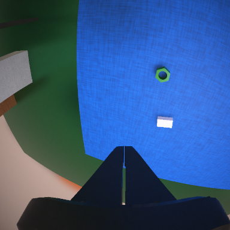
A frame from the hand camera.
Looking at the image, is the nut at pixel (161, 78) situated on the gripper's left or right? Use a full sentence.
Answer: To center on the nut at pixel (161, 78), the arm must translate right.
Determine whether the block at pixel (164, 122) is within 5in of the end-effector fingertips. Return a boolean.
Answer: False
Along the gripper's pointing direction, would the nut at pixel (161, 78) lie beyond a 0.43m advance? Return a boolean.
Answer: False
